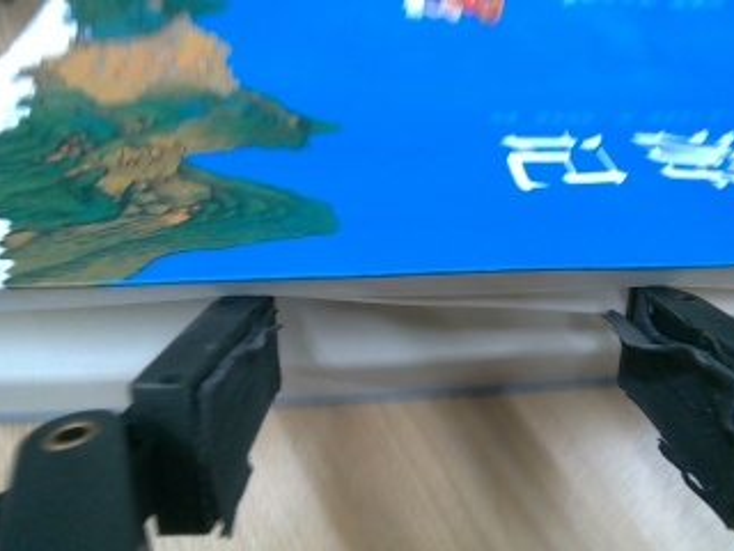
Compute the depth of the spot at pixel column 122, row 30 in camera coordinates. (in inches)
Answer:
I'd estimate 6.5 in.
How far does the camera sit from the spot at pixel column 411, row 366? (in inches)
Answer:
4.0 in, roughly.
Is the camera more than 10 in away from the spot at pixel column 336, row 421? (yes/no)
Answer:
No.
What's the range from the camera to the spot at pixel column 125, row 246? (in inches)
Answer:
Somewhere near 3.6 in.
